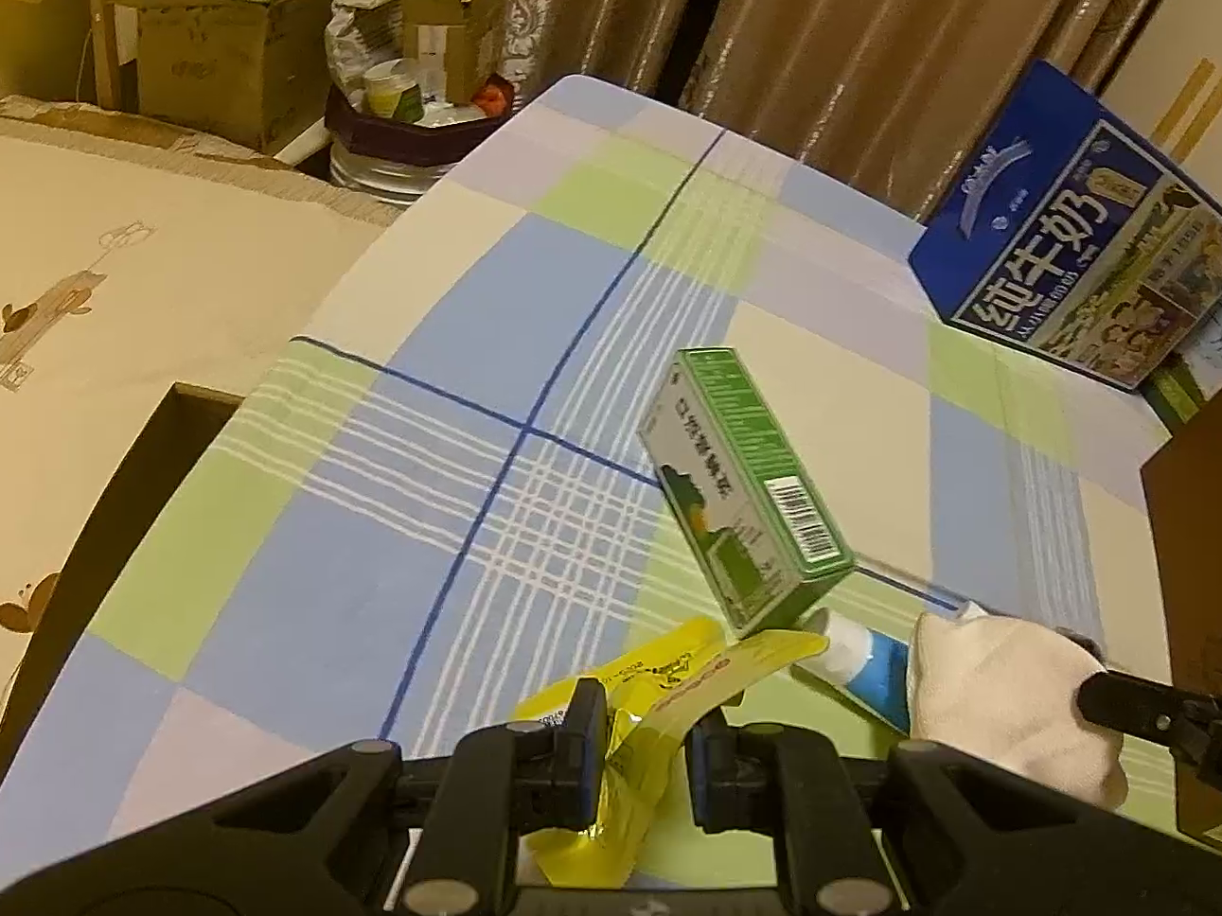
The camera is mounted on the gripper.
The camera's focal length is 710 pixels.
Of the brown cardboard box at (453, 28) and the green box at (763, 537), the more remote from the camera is the brown cardboard box.
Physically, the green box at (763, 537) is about 11.9 centimetres in length.
